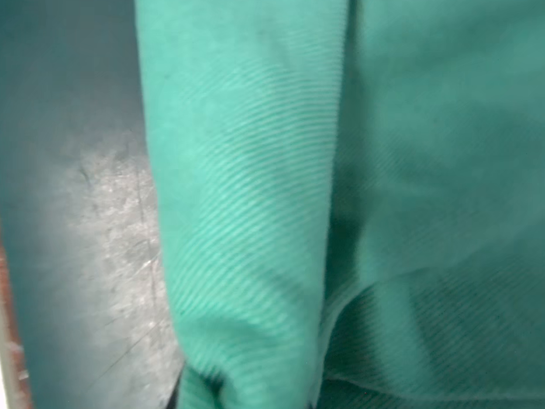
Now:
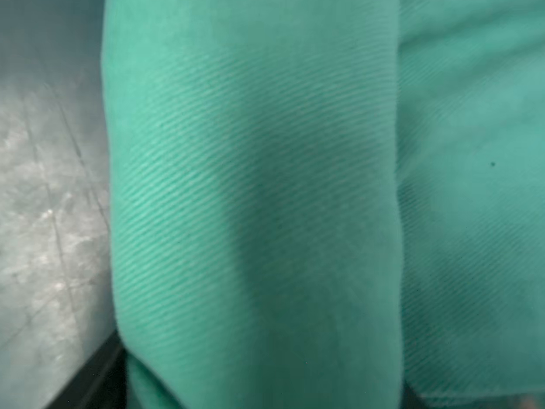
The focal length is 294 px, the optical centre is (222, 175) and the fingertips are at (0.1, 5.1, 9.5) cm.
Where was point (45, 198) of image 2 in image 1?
[146, 251]
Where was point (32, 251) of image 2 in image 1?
[135, 292]
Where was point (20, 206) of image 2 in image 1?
[129, 256]
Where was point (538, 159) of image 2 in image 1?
out of view
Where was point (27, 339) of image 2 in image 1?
[126, 366]
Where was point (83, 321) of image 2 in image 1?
[166, 358]
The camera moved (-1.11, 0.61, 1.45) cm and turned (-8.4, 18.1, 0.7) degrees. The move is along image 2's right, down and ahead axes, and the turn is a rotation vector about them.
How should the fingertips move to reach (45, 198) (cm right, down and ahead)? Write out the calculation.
Match in image 1: (146, 251)
Lens distortion: small, but non-square pixels can throw off triangulation
Estimated depth: about 9.8 cm
Right of the camera = (x - centre x) * depth / focal length = (45 - 222) * 9.8 / 294 = -5.9 cm
Down from the camera = (y - centre y) * depth / focal length = (198 - 175) * 9.8 / 294 = 0.8 cm
From the fingertips = (right, down, depth) - fingertips = (-5.9, 0.8, 9.8) - (0.1, 5.1, 9.5) = (-6.0, -4.3, 0.3) cm
Between the fingers? no
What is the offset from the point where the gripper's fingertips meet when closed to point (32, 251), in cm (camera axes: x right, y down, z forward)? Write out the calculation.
Match in image 1: (135, 292)
Lens distortion: small, but non-square pixels can throw off triangulation
Estimated depth: about 9.7 cm
Right of the camera: about -6.3 cm
Down from the camera: about 2.3 cm
From the fingertips = (right, down, depth) - fingertips = (-6.3, 2.3, 9.7) - (0.1, 5.1, 9.5) = (-6.4, -2.8, 0.2) cm
Between the fingers? no
